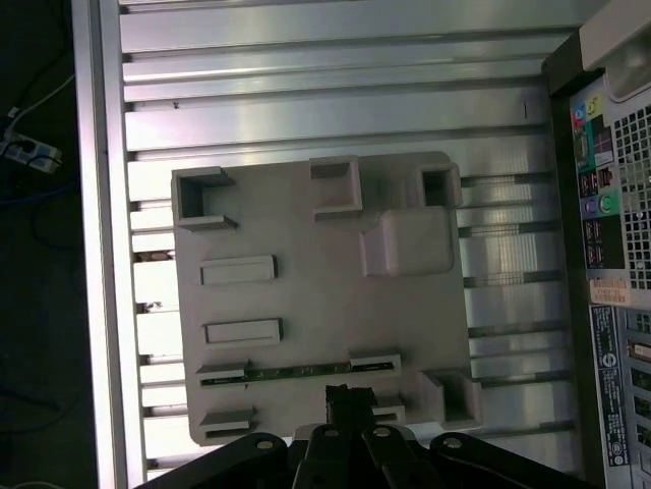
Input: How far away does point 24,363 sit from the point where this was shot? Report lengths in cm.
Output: 109.7 cm
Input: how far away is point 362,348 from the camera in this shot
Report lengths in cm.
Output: 30.5 cm
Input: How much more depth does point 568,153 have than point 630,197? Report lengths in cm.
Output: 4.8 cm
